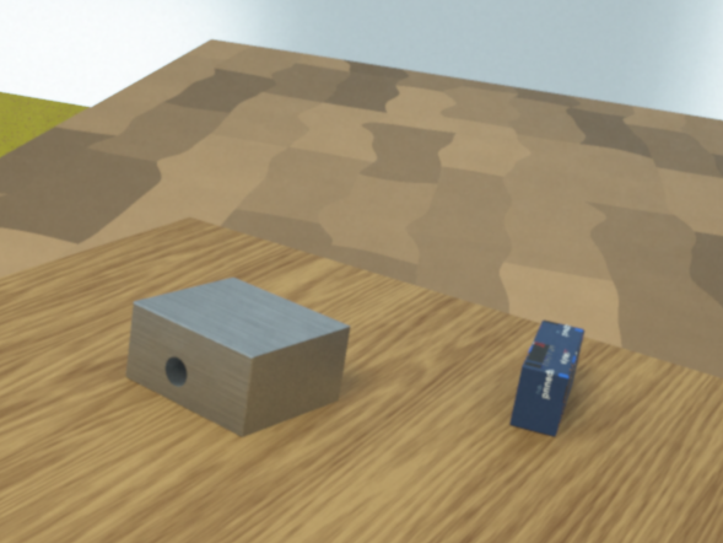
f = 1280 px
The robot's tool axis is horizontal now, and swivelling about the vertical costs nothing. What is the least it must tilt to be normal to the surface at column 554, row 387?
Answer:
0°
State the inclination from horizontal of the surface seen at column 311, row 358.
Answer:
90°
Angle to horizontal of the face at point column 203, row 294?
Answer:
0°
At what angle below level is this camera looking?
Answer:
18°
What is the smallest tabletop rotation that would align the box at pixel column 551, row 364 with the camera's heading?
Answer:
12°
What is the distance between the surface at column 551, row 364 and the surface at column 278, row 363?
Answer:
11.0 cm
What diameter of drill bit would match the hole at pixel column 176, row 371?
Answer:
1.1 cm
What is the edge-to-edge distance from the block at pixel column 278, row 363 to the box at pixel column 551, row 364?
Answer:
6.6 cm
